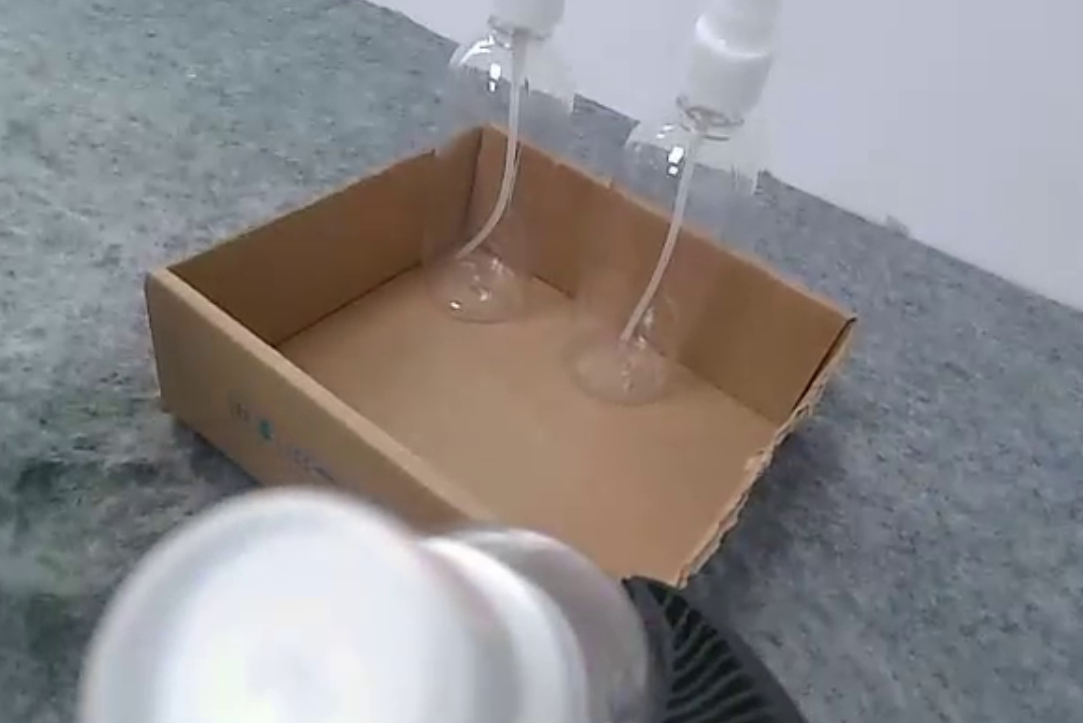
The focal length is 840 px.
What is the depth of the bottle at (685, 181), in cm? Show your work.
Real span ≈ 4.3 cm
Edges: (621, 161), (756, 204)
Apparent span = √((756 - 621)² + (204 - 161)²) = 142 px
Depth = focal length × real span / apparent span = 840 × 4.3 / 142 = 25.4 cm
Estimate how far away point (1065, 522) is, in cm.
30.8
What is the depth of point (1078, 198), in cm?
39.2
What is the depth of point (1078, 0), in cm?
34.8
